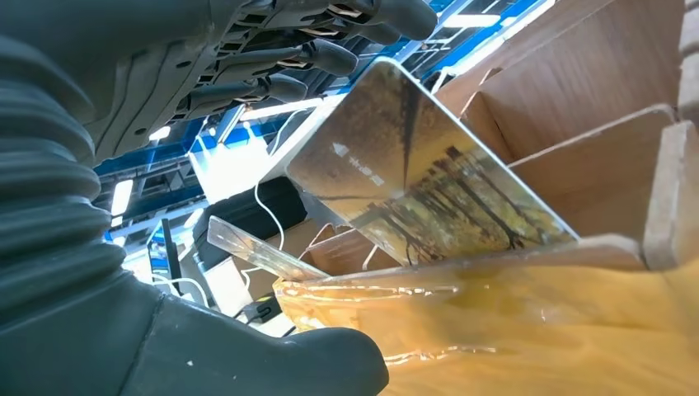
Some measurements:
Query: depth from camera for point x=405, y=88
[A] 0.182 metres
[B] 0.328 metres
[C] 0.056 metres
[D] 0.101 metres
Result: [C] 0.056 metres
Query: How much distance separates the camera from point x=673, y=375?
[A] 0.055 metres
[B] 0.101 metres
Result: [A] 0.055 metres
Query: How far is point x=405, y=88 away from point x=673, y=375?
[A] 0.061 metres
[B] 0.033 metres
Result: [A] 0.061 metres
